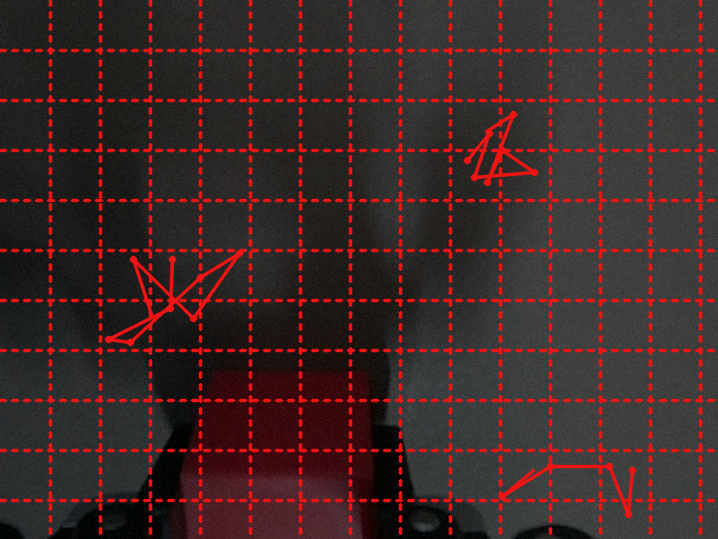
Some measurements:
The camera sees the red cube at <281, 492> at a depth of 12.8 cm.
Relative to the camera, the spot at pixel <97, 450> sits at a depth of 16.8 cm.
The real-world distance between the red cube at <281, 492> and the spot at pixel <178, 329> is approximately 4.7 cm.
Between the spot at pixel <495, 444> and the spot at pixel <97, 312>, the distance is 9.7 cm.
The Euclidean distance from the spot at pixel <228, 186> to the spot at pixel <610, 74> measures 7.9 cm.
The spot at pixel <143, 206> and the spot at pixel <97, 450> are 6.3 cm apart.
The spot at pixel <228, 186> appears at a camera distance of 14.3 cm.
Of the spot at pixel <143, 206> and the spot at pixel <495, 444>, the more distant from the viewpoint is the spot at pixel <495, 444>.
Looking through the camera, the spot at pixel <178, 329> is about 15.6 cm away.
